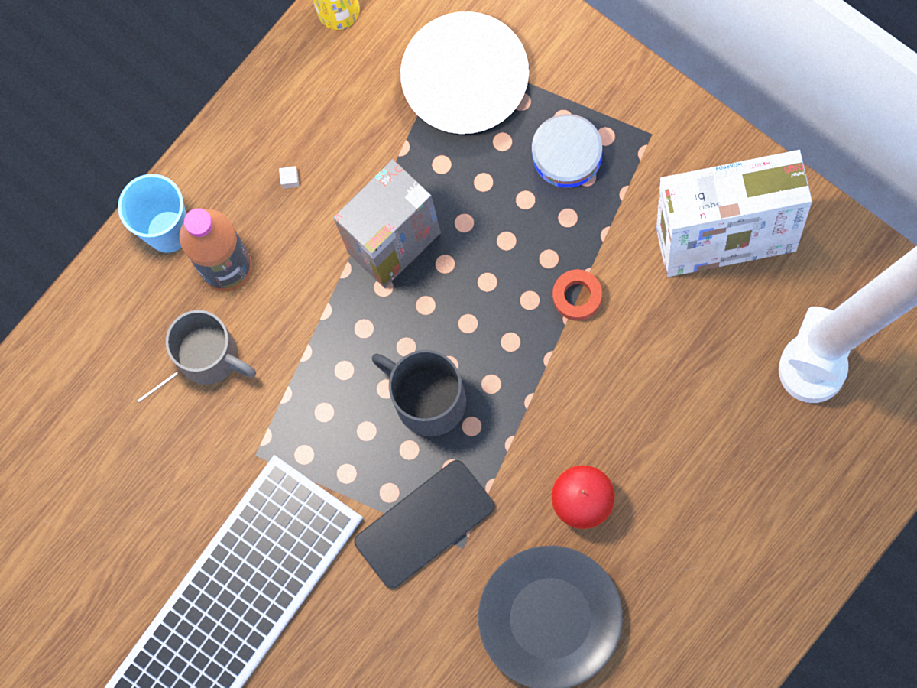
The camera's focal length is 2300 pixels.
(1) depth from camera for the box at (x=732, y=212)
(in meters)
Solution: Roughly 2.55m.
(2) camera to pixel (x=577, y=127) distance pls
(in meters)
Solution: That's 2.77m.
(3) Check which of pixel (x=843, y=339) and the plate at (x=464, y=73) is farther from the camera.
Solution: Probably the plate at (x=464, y=73).
